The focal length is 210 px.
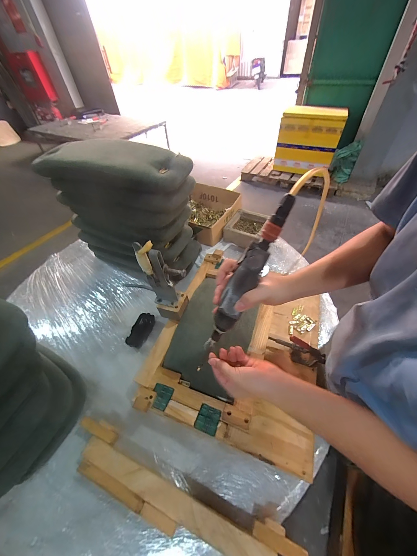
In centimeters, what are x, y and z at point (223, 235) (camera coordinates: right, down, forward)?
(6.6, -18.4, 89.5)

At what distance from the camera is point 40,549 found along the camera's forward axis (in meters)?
0.407

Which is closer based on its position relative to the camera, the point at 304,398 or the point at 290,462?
the point at 304,398

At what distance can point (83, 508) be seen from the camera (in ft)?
1.420

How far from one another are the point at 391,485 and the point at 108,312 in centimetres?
74.6

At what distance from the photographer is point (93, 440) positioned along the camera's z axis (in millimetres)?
480

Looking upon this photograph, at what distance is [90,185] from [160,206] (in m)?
0.182

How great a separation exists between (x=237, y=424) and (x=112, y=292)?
60.9 cm

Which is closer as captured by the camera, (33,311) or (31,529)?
(31,529)

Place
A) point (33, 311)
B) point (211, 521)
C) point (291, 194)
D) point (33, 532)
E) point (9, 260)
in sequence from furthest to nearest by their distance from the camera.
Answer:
1. point (9, 260)
2. point (33, 311)
3. point (33, 532)
4. point (211, 521)
5. point (291, 194)

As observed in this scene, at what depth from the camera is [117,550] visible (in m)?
0.395

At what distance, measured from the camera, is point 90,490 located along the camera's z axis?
44.8 centimetres

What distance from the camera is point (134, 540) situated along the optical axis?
1.314ft

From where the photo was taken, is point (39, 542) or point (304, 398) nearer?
point (304, 398)

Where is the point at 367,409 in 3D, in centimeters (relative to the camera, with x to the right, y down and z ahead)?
(23.0, 18.9, 30.5)

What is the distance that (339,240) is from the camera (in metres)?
2.169

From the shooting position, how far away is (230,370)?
0.401 meters

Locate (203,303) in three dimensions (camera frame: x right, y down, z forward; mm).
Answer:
(-16, 74, 635)

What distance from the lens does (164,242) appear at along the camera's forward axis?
27.33 inches

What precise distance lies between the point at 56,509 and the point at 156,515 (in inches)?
8.26

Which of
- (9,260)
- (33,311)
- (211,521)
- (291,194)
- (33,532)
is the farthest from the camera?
(9,260)

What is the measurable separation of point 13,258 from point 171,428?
2.387m

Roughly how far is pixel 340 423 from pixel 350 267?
0.249 m
